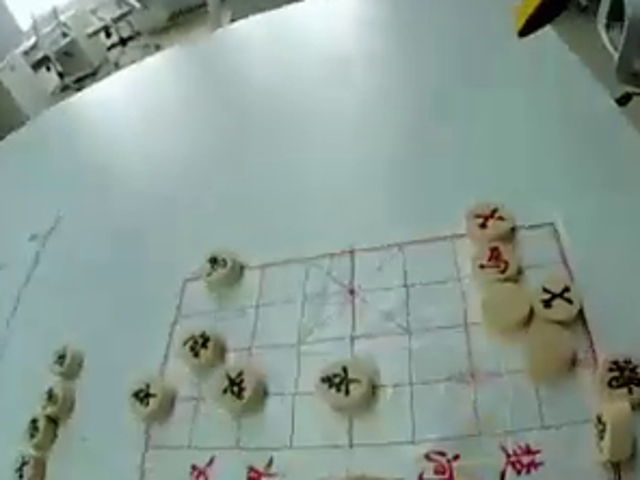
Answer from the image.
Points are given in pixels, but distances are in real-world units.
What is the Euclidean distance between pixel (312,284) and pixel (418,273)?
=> ~2.5 inches
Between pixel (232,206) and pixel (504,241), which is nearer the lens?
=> Pixel (504,241)
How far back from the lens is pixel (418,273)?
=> ~10.0 inches
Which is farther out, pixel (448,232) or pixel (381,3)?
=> Pixel (381,3)
